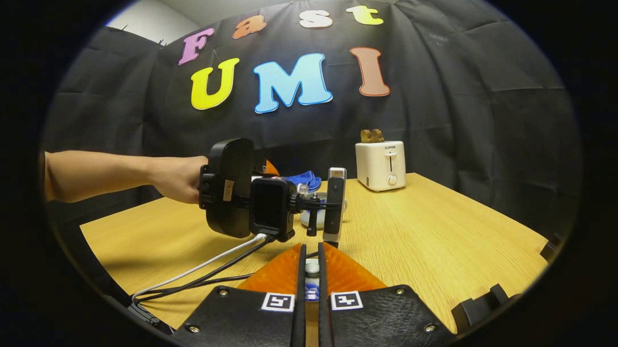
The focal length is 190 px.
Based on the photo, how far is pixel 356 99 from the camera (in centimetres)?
70.1

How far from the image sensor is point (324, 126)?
2.383ft

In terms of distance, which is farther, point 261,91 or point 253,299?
point 261,91

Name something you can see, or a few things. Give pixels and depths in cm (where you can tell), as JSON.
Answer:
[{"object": "bench", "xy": [427, 242], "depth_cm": 21.8}, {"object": "toaster", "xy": [380, 165], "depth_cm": 49.7}, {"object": "small teapot lid", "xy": [313, 268]}]

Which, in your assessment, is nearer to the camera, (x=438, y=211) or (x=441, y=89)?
(x=438, y=211)

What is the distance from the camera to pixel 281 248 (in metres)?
0.275

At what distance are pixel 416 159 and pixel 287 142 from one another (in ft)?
1.887

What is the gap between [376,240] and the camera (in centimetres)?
26.4

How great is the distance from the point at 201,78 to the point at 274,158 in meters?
0.676

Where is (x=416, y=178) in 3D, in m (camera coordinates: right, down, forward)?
(0.412, 0.023, 0.612)

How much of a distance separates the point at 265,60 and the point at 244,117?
13.86 inches

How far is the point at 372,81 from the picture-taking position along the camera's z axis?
0.683m

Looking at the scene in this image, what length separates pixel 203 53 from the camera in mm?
723

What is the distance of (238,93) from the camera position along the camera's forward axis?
0.736 metres

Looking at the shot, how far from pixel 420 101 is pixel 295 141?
609mm

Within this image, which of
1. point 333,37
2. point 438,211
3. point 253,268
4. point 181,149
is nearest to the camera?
point 253,268

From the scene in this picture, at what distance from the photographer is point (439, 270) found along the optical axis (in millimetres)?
149

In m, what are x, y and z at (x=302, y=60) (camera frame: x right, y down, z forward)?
(-0.032, -0.593, 0.694)
